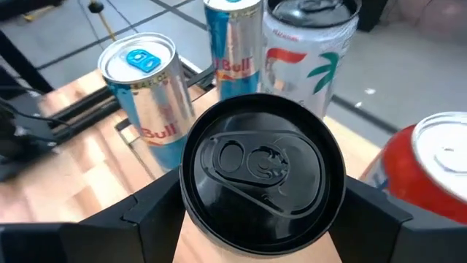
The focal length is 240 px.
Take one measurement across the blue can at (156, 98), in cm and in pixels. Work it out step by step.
Real size ≈ 4.7 cm
Endpoints: (127, 113), (185, 84)
Size in pixels = √((185 - 127)² + (113 - 84)²) = 65 px
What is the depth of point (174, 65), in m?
0.157
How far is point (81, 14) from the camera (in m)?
2.671
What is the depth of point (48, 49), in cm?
225.1
